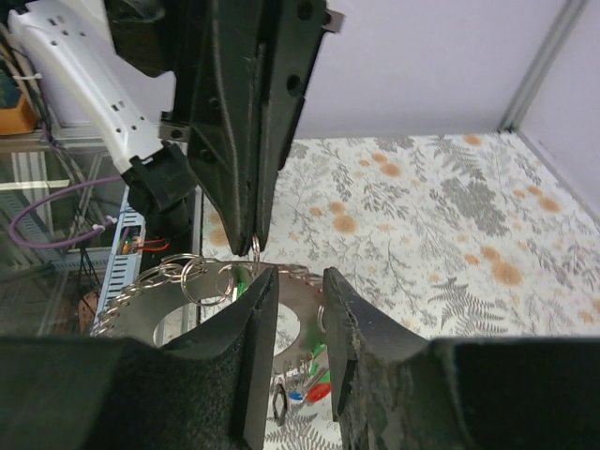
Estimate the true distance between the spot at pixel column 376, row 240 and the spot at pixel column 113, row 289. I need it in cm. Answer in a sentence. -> The distance from the spot at pixel column 376, row 240 to the spot at pixel column 113, row 289 is 39.7 centimetres.
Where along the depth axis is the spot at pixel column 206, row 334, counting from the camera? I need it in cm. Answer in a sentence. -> The spot at pixel column 206, row 334 is at a depth of 8.1 centimetres.
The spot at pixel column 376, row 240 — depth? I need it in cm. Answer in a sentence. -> Looking through the camera, the spot at pixel column 376, row 240 is about 59.8 centimetres away.
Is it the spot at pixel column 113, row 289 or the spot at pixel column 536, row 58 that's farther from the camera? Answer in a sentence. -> Between the spot at pixel column 113, row 289 and the spot at pixel column 536, row 58, the greater distance from the camera belongs to the spot at pixel column 536, row 58.
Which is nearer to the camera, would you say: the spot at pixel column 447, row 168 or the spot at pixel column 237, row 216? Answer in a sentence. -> Looking at the spot at pixel column 447, row 168 and the spot at pixel column 237, row 216, what sits nearer the lens is the spot at pixel column 237, row 216.
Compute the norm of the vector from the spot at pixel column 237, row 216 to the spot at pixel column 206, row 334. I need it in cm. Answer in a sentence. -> Measured point to point, the spot at pixel column 237, row 216 and the spot at pixel column 206, row 334 are 8.6 centimetres apart.
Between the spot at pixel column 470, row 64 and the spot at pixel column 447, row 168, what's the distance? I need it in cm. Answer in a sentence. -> Taking depth into account, the spot at pixel column 470, row 64 and the spot at pixel column 447, row 168 are 23.8 centimetres apart.
